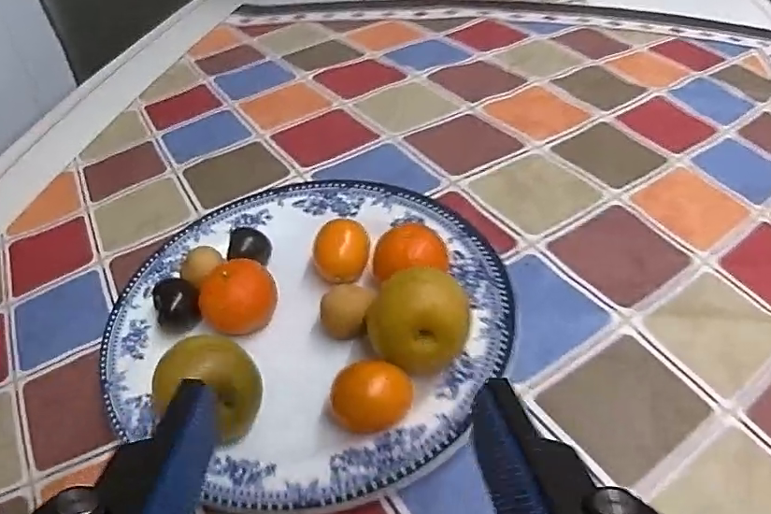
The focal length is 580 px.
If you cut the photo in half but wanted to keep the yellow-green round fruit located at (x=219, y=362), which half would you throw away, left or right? right
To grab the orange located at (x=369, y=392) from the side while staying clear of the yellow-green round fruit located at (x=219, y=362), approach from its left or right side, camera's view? right
